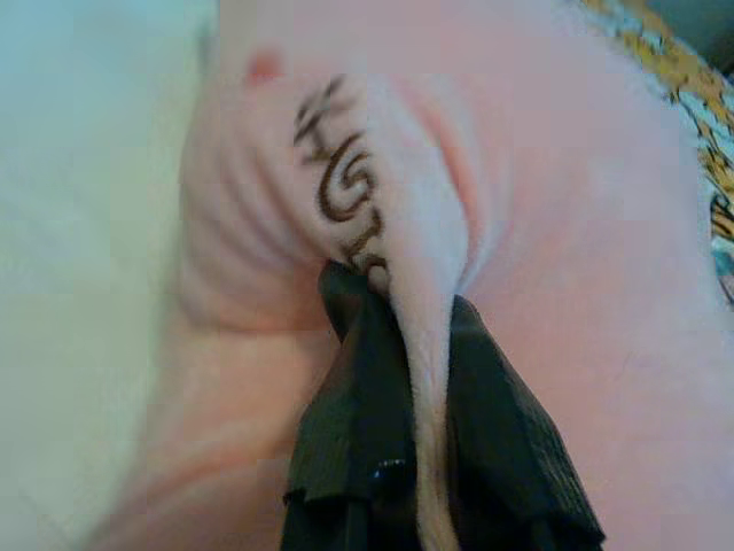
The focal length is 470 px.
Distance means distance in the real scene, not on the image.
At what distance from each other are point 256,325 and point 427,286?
0.216 ft

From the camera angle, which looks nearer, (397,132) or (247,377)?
(397,132)

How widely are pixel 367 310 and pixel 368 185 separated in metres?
0.026

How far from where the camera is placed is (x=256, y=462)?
0.107 m

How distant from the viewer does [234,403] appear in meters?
0.121

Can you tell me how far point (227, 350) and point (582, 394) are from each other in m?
0.093

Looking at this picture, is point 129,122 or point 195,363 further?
point 129,122

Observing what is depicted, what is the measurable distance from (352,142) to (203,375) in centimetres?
7.9

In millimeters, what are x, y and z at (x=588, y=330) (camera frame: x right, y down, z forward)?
(55, 13, 119)

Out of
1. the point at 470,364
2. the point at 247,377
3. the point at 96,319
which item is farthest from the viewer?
the point at 96,319

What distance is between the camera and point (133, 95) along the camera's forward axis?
25.6cm

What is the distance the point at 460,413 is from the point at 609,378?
0.226 ft

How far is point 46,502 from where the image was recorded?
14.1 centimetres

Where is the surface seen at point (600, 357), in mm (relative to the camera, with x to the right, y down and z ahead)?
(56, 20, 116)

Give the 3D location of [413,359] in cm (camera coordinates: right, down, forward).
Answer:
(0.6, 1.2, 6.8)

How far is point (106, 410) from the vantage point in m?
0.158

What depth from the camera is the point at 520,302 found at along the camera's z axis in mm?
115

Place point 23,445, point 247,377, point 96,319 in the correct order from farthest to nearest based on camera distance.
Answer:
point 96,319, point 23,445, point 247,377

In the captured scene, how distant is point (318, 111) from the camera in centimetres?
10.5

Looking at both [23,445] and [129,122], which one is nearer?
[23,445]

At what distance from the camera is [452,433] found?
62 millimetres

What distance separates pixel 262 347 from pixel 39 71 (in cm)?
21.7

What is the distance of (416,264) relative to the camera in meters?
0.079
